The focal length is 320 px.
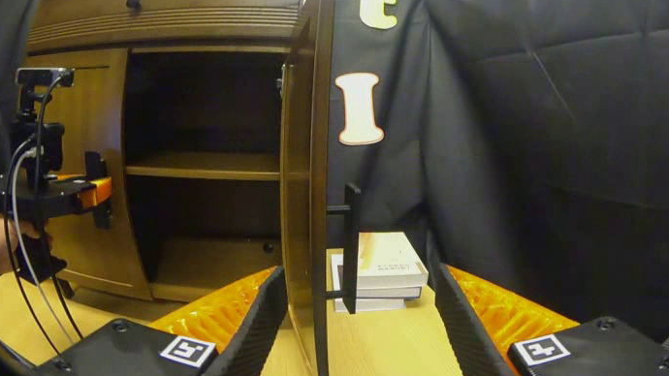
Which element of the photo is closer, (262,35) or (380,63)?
(262,35)

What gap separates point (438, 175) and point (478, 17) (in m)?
0.658

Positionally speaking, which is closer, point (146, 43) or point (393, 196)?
point (146, 43)

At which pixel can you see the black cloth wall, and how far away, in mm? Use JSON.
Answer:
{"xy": [611, 104], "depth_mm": 432}

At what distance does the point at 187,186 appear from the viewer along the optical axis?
2.615ft

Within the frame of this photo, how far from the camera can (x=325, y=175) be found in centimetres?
20.0

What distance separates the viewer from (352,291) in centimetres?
26.1

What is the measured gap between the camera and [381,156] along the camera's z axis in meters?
1.248

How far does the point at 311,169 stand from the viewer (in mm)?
197

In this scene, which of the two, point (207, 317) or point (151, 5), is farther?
point (151, 5)

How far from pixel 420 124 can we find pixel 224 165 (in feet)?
3.068

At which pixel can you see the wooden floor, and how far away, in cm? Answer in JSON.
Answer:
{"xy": [374, 375], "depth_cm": 45.2}

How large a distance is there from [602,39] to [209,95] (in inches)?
37.26

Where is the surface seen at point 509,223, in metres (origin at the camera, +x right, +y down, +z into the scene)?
(0.488, 0.132, 0.781)

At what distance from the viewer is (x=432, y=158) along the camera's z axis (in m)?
1.126

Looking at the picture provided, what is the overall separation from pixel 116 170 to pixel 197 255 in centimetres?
36.3

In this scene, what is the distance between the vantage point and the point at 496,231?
32.61 inches

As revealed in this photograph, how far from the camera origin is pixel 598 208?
49.9 centimetres

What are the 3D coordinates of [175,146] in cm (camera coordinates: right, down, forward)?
(-40.8, -10.3, 71.4)
